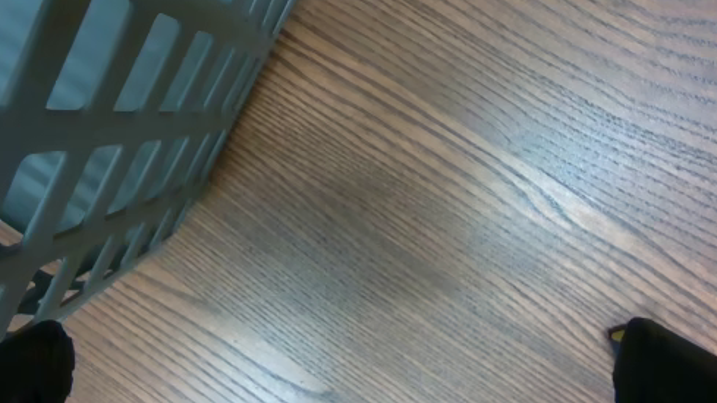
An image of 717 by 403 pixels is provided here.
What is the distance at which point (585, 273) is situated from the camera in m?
0.246

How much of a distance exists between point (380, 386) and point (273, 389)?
0.062 m

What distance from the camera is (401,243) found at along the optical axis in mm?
255

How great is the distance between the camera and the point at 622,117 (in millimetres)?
234

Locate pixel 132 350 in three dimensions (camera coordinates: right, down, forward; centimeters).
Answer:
(-13.7, 9.1, 28.3)

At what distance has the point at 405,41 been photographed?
0.790 ft

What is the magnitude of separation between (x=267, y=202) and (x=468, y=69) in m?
0.126

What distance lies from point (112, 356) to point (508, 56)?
28.4 cm

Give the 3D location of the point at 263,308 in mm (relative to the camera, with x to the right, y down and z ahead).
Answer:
(-54, 60, 269)

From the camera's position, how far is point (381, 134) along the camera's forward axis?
24.8cm

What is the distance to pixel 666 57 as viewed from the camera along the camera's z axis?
228mm

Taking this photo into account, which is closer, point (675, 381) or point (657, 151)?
point (675, 381)

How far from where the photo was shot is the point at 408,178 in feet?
0.820

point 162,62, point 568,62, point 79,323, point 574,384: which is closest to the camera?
point 162,62

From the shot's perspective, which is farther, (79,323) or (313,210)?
(79,323)

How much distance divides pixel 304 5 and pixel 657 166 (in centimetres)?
19.2

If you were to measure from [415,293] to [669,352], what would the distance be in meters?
0.175

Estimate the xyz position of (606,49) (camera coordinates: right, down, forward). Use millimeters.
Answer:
(118, -73, 231)

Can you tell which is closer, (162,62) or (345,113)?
(162,62)

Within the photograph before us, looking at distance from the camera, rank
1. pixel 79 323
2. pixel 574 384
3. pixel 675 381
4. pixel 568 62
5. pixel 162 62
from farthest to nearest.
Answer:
pixel 79 323 → pixel 574 384 → pixel 568 62 → pixel 162 62 → pixel 675 381

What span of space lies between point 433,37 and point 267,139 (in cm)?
10.1

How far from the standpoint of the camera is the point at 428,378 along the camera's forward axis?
26.3cm

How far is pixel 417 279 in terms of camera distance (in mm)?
256
